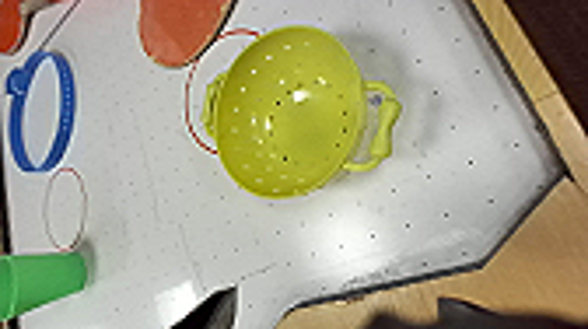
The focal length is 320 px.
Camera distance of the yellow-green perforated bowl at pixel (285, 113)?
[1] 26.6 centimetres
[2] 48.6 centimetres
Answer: 1
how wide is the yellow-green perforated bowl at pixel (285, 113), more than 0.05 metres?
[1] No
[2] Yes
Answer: 2
